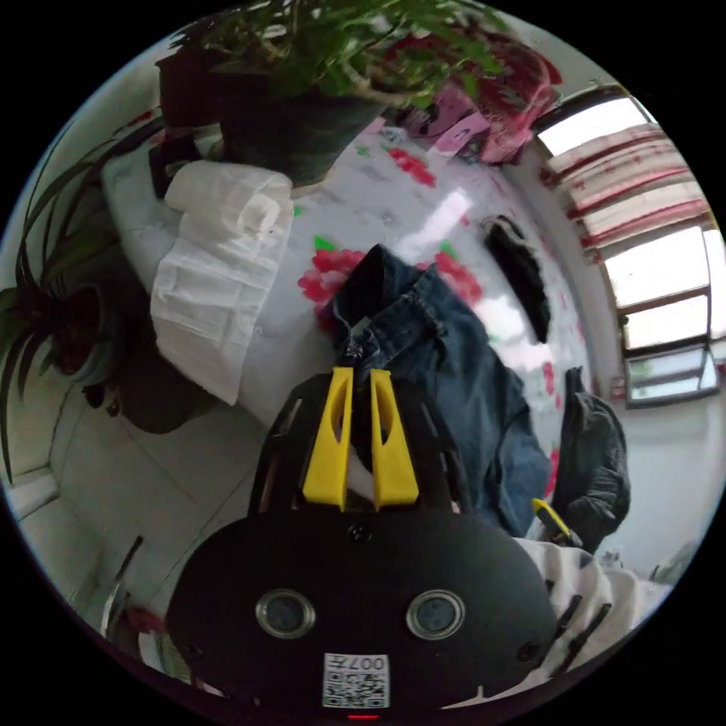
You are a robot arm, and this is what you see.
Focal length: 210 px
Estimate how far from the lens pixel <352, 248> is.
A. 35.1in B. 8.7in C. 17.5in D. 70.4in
B.

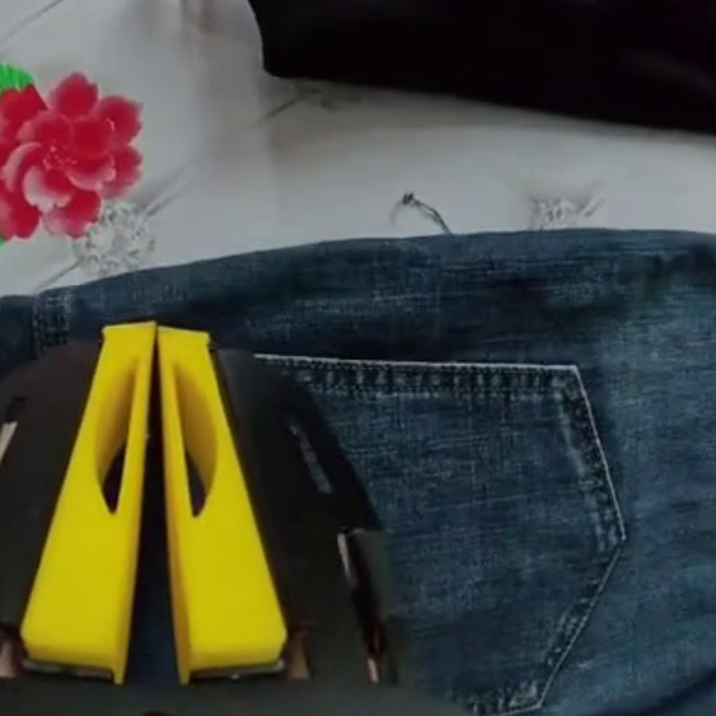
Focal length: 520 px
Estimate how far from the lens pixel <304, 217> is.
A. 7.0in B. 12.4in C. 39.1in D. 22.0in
A.

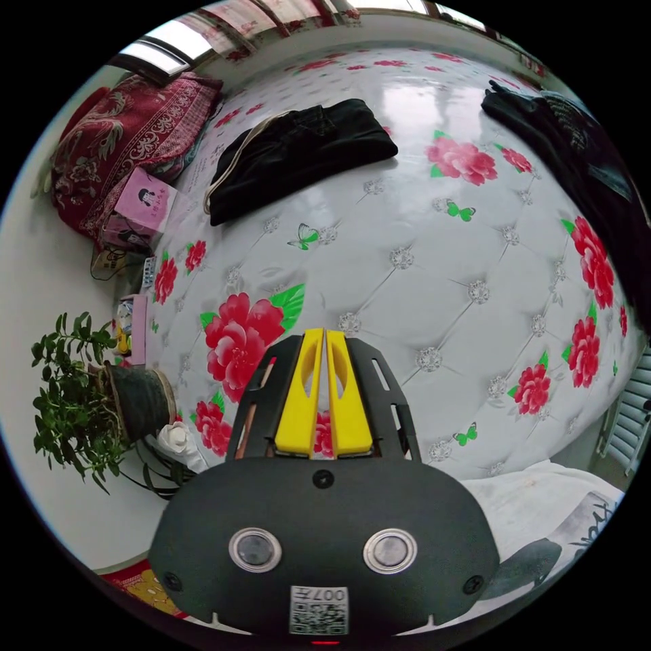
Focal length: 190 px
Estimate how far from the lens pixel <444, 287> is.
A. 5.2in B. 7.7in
B.

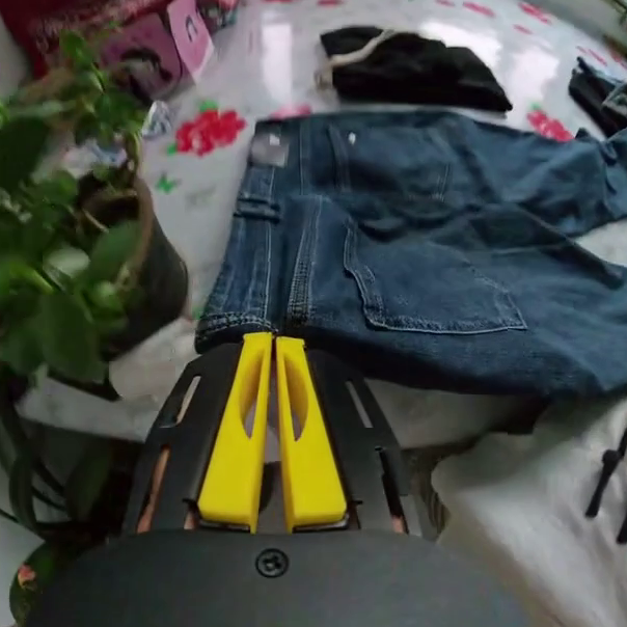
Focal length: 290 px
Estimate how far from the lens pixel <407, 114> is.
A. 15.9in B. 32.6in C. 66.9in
A.

